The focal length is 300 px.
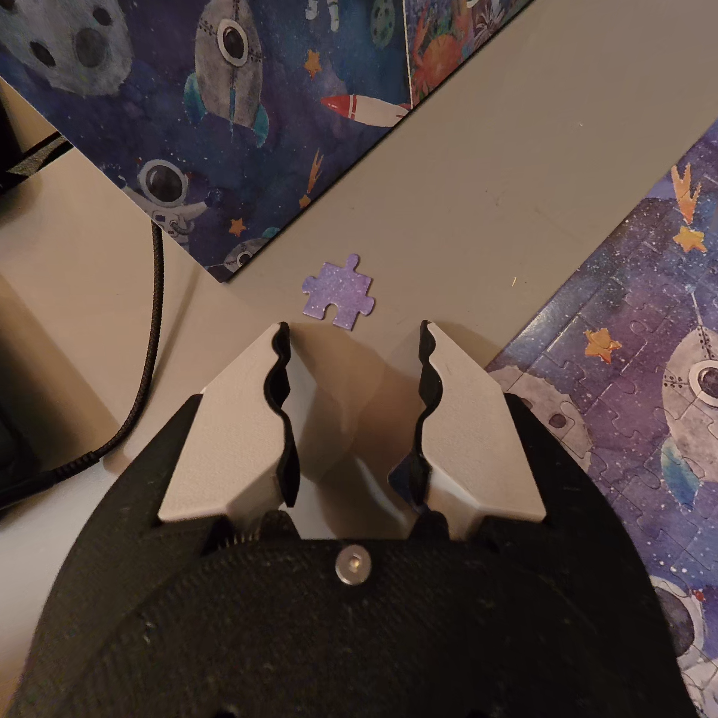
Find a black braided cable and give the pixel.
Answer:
[155,310]

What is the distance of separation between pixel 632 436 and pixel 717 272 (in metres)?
0.097

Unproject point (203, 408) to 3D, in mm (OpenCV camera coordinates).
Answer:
(-45, 14, 87)

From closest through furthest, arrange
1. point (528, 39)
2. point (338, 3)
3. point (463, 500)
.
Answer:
1. point (463, 500)
2. point (338, 3)
3. point (528, 39)

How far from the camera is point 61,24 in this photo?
0.260 ft

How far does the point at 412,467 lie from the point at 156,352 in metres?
0.135

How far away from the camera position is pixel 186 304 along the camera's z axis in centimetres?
15.9

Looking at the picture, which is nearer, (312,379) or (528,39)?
(312,379)

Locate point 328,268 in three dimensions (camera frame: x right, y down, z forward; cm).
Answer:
(-1.6, -4.7, 15.8)

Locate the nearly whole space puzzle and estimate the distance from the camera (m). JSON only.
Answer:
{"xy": [641, 388], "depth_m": 0.140}

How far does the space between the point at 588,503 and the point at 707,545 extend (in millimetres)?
125

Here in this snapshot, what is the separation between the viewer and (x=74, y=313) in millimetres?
159

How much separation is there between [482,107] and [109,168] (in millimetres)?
194

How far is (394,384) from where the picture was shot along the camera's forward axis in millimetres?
146

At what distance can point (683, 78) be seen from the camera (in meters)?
0.176

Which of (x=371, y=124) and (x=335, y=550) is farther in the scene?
(x=371, y=124)

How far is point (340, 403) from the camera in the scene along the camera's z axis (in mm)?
145

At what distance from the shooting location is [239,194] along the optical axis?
13.6 centimetres

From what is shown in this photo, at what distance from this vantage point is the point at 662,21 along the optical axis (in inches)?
7.28
